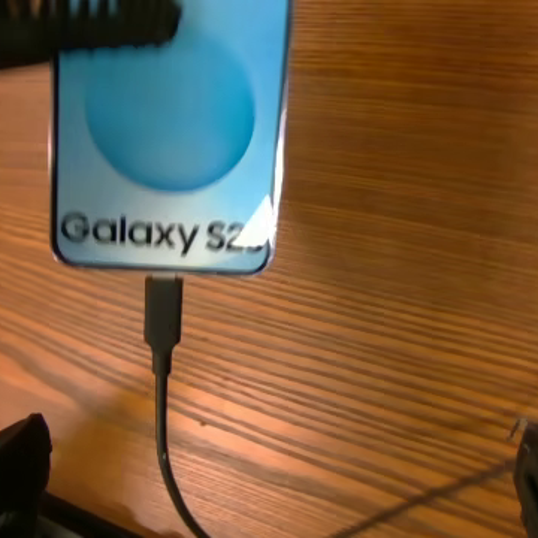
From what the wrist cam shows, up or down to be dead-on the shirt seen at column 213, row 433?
I can't tell, because I don't see any shirt.

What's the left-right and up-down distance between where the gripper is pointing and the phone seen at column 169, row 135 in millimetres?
35 millimeters left and 47 millimeters up in the tool frame.

